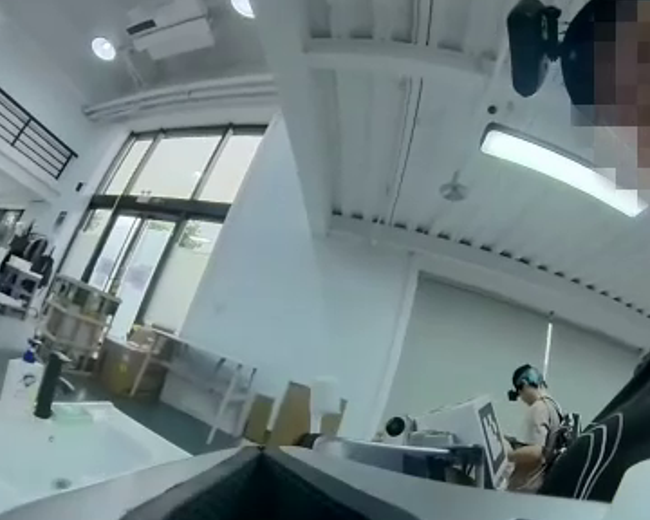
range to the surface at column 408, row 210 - 2.8 m.
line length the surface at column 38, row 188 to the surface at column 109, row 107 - 2.3 m.
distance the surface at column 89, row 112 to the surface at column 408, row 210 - 6.9 m.
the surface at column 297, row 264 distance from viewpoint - 3.1 m.
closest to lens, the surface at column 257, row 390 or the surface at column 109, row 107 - The surface at column 257, row 390.
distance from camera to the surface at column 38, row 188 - 3.7 m.
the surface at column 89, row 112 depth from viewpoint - 4.6 m.
